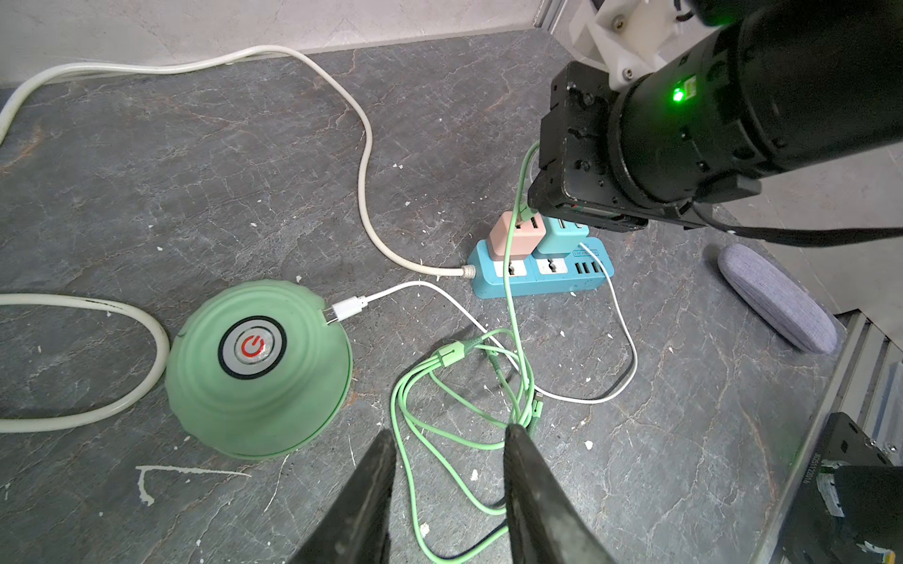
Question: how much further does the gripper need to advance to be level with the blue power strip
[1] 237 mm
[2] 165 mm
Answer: [1] 237 mm

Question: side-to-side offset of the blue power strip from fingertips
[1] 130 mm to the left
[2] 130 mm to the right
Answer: [2] 130 mm to the right

